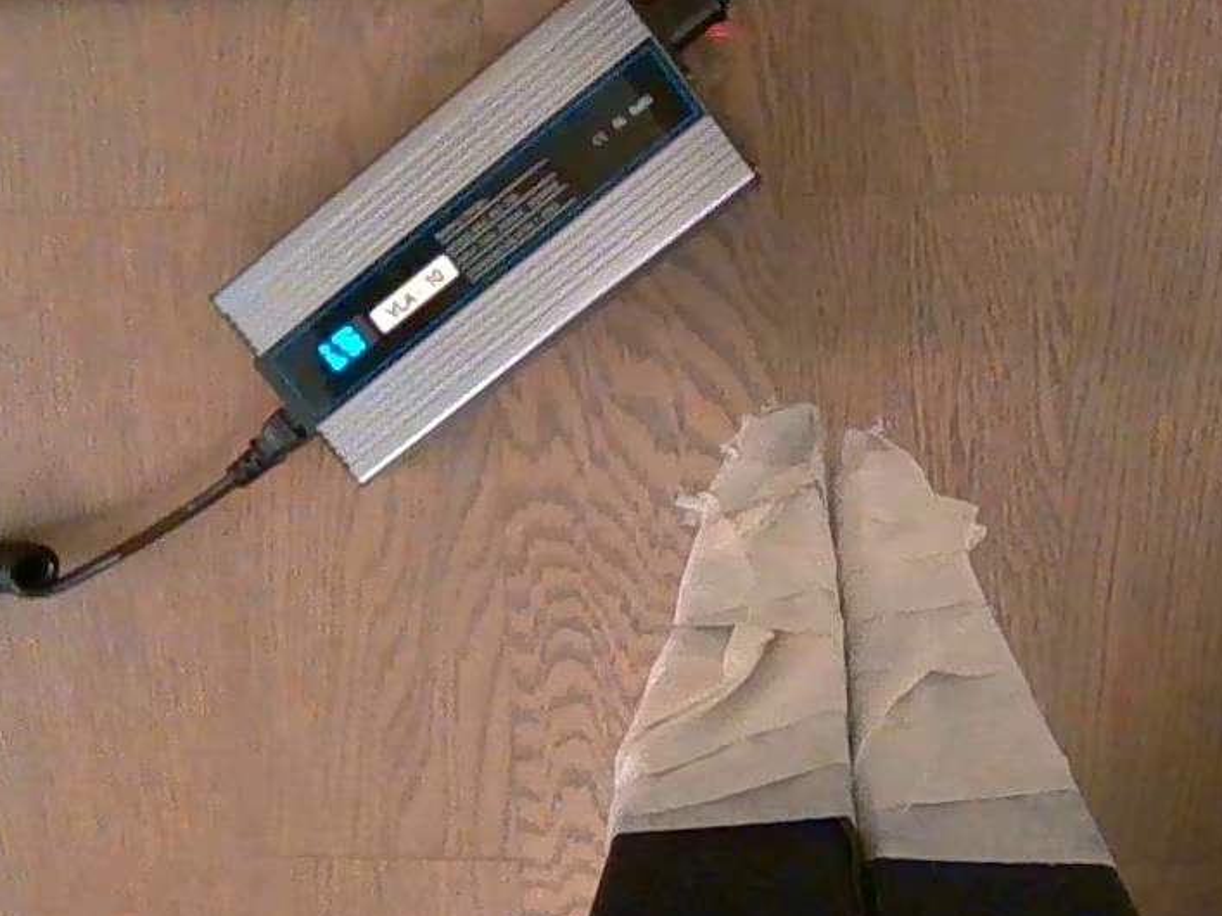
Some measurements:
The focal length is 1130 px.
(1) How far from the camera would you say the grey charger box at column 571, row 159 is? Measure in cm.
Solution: 44.7 centimeters or so.
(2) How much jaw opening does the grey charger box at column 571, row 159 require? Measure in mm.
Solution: Looks like 97 millimeters.
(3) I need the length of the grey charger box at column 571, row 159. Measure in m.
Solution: Maybe 0.209 meters.
